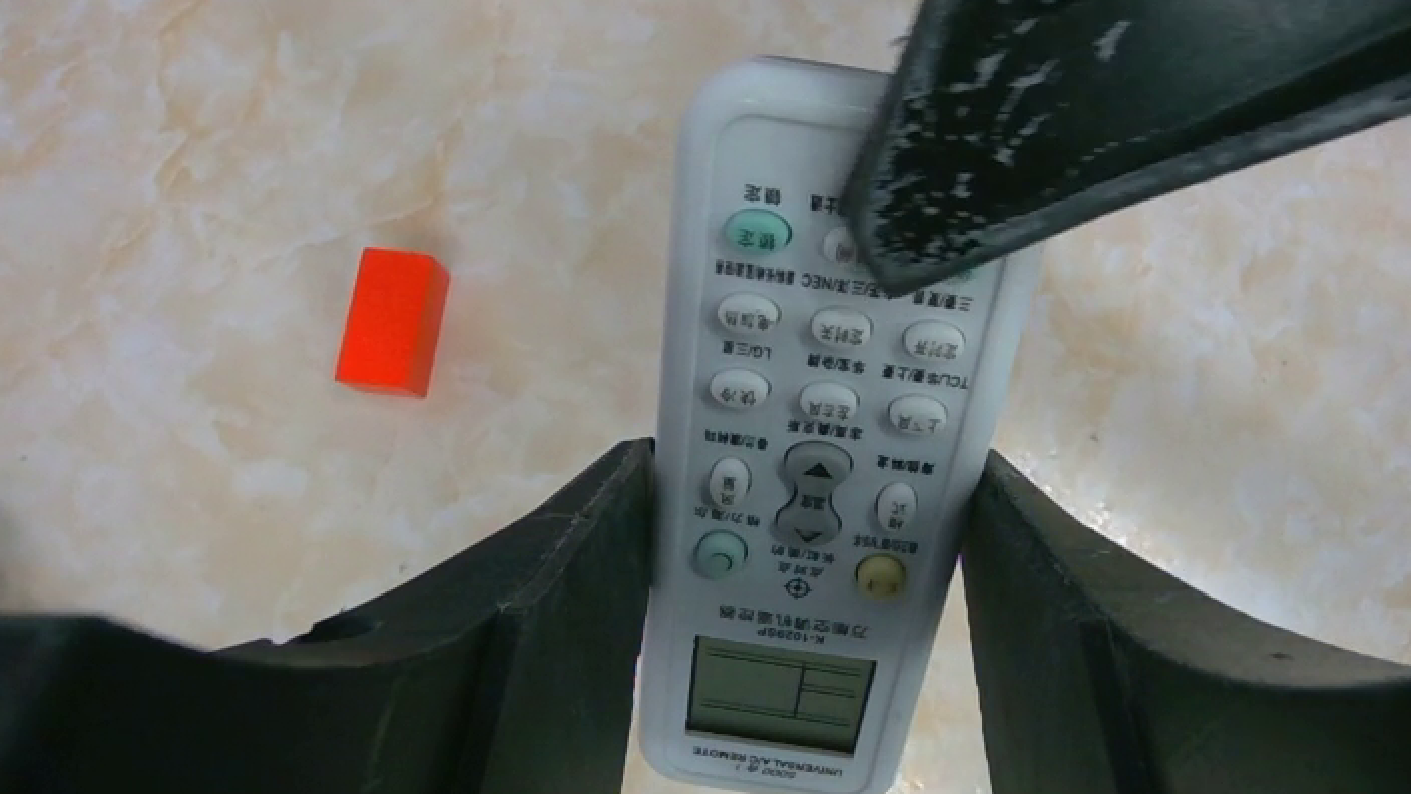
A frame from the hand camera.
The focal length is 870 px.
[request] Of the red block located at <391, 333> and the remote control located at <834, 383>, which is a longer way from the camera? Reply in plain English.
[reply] In terms of distance to the camera, between the red block located at <391, 333> and the remote control located at <834, 383> the larger belongs to the red block.
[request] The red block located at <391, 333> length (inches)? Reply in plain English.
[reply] The estimated length of the red block located at <391, 333> is 2.0 inches.
